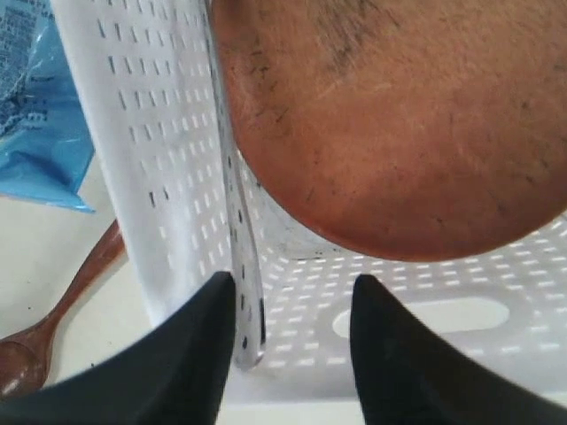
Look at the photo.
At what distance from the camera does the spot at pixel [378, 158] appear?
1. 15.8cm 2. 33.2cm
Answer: 1.
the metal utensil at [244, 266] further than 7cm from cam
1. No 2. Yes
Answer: 2.
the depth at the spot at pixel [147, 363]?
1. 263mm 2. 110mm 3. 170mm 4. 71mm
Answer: 4.
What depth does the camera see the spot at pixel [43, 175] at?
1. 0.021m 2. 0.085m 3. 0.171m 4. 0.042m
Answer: 3.
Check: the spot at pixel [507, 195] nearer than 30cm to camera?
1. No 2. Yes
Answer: 2.
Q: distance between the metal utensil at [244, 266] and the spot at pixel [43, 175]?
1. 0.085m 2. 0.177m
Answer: 1.
